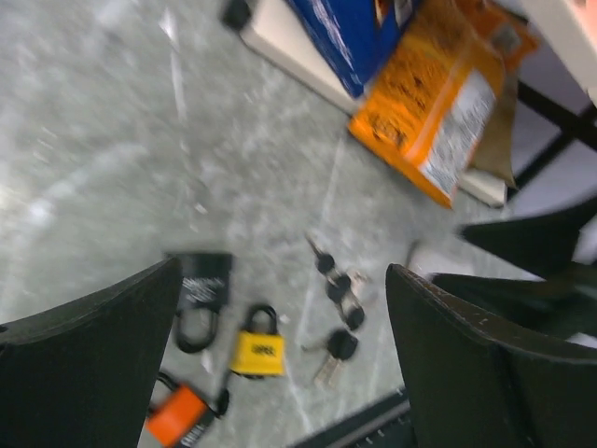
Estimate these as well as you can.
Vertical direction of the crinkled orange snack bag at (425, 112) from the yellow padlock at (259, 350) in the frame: up
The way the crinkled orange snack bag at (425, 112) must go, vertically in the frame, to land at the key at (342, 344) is down.
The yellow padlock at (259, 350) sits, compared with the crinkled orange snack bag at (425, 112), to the left in the photo.
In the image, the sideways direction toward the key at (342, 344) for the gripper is right.
